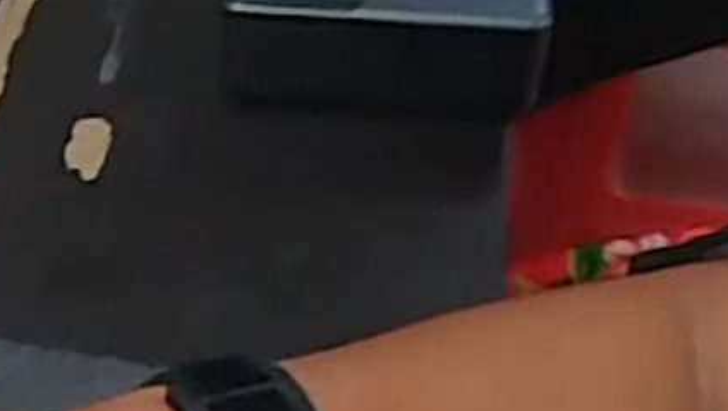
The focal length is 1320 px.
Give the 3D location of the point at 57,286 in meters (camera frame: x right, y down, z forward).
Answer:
(-0.113, 0.030, 0.483)

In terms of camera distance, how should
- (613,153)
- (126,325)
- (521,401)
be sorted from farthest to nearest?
(613,153), (126,325), (521,401)

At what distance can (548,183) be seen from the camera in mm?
1217

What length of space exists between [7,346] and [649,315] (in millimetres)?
213

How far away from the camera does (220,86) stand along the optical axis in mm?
536

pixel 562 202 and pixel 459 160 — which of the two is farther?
pixel 562 202

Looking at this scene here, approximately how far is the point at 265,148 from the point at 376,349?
16.6 centimetres

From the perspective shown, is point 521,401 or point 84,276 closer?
point 521,401

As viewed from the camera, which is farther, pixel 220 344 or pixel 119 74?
pixel 119 74

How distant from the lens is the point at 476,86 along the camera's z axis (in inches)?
21.31

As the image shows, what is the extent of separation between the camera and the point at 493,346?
1.299 ft

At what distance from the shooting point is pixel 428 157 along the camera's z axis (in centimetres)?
54.0

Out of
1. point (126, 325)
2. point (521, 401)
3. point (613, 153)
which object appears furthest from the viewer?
point (613, 153)

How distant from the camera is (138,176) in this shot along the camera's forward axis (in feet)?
1.71

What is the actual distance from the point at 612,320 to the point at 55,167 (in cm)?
23.5

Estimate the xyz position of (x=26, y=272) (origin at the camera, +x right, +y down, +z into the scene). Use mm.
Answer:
(-126, 25, 489)

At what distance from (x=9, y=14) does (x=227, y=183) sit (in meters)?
0.15

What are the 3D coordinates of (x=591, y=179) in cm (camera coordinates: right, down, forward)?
(21.1, -2.4, 124.7)

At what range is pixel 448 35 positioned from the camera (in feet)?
1.72

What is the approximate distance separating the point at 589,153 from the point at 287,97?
0.72 metres

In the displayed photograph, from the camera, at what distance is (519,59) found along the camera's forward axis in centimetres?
53.2

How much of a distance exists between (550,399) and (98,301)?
174mm

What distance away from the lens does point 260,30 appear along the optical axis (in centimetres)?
52.1
